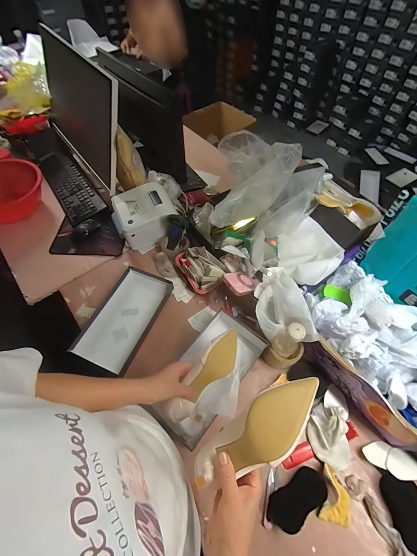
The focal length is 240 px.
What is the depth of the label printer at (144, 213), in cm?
87.4
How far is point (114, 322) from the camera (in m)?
0.709
